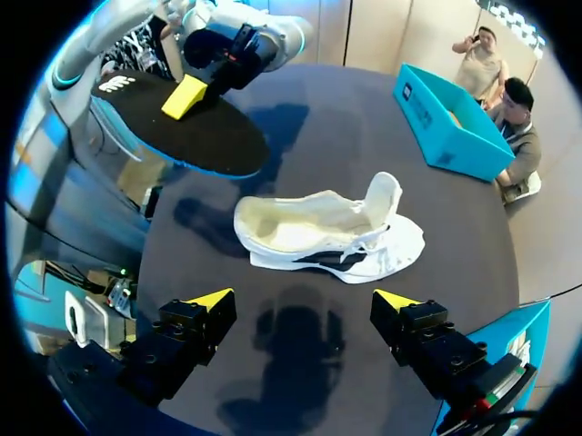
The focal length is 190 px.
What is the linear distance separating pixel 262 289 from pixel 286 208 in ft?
0.44

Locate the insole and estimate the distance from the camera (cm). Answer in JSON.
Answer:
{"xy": [174, 127], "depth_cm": 11.3}

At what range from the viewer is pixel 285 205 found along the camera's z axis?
0.808 feet

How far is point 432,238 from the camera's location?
318 mm

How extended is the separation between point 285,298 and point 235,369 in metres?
0.15

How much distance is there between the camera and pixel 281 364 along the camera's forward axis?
23.7 cm

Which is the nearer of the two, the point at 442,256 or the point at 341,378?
the point at 341,378

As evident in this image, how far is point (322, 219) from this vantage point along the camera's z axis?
0.28m

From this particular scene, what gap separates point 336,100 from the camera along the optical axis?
0.49 metres

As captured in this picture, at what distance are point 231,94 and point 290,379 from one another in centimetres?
77.2

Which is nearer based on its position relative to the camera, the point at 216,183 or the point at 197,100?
the point at 197,100

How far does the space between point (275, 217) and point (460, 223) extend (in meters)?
0.40

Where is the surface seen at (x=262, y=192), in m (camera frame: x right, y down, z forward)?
(-0.078, -0.059, 0.354)

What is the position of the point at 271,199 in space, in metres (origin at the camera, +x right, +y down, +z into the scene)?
(-0.042, -0.031, 0.243)

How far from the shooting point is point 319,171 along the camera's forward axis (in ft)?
1.23

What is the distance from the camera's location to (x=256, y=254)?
0.28m

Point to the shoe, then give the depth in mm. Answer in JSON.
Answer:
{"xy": [314, 230], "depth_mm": 301}

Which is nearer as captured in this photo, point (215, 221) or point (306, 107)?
point (215, 221)

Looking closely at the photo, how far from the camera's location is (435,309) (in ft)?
0.23
